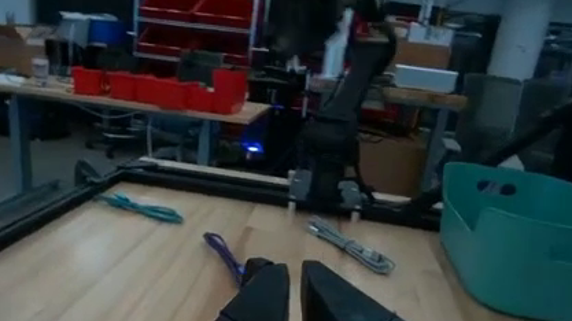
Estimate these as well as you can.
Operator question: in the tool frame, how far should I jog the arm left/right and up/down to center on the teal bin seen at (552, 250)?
Shift 28.8 centimeters to the right and 14.1 centimeters down.
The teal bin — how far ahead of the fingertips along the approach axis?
Around 31.5 centimeters forward.
